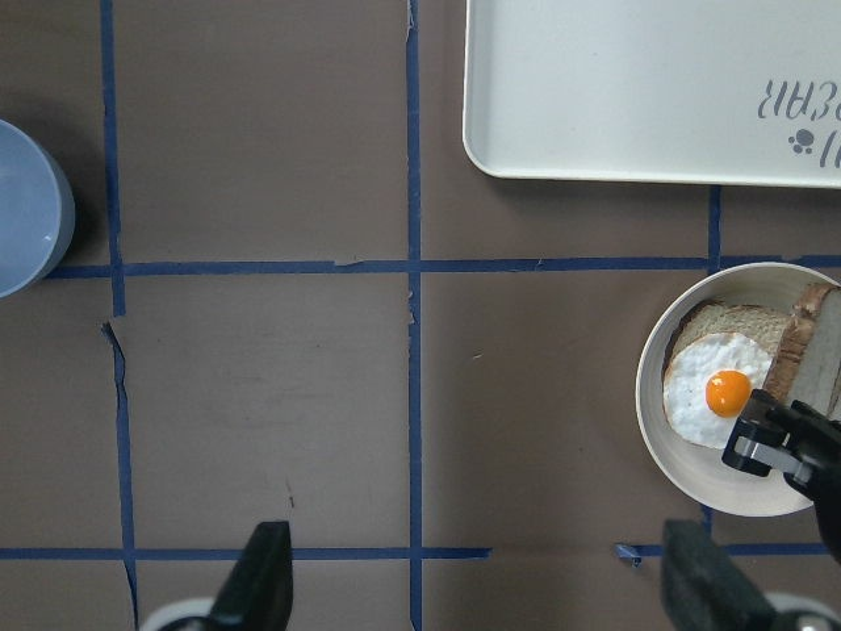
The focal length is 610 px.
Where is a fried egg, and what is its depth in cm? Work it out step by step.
Position in the image: (716, 381)
Edges: (679, 432), (740, 334)
Apparent size = √((740 - 679)² + (432 - 334)²) = 115 px
True size ≈ 9.0 cm
Distance from the camera = focal length × true size / apparent size = 610 × 9.0 / 115 = 47.7 cm
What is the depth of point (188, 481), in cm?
51.1
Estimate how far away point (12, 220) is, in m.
0.49
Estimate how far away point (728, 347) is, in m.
0.47
